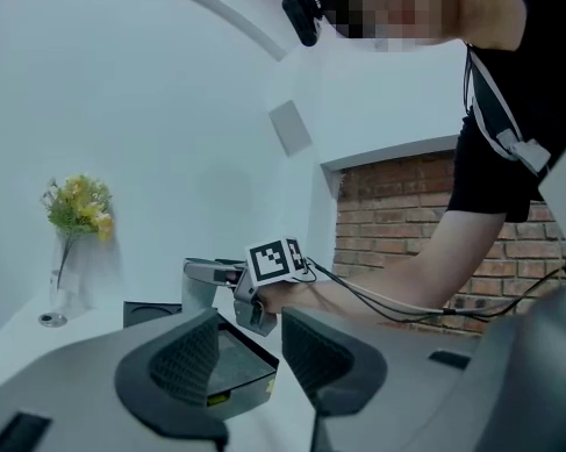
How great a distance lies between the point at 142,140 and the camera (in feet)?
1.21

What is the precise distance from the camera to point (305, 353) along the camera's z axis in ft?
0.25

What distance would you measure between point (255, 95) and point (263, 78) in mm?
158

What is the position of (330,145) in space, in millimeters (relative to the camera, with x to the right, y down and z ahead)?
(217, -352, 741)

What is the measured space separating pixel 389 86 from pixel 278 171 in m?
0.62

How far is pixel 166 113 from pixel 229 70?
0.39 m

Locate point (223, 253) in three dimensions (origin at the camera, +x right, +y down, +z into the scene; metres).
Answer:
(-0.201, 0.097, 0.570)

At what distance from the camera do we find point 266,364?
221mm

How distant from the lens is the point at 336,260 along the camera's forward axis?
777 millimetres

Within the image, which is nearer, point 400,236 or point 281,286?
point 281,286

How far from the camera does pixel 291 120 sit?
0.71m

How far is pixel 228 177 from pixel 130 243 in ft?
1.25

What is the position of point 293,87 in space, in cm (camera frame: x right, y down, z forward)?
(6.6, -60.8, 66.5)

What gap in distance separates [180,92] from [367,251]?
91.2cm

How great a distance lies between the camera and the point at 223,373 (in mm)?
180

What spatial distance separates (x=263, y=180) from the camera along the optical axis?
708 mm

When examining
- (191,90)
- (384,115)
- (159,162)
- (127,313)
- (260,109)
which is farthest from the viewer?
(260,109)

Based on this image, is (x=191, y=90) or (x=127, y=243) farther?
(x=191, y=90)

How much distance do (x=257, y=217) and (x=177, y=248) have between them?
325 mm

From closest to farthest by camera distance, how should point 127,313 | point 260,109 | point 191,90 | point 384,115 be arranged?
point 127,313, point 191,90, point 384,115, point 260,109

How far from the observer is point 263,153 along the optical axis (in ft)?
2.33

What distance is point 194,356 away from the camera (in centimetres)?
6.4

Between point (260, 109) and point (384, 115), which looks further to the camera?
point (260, 109)
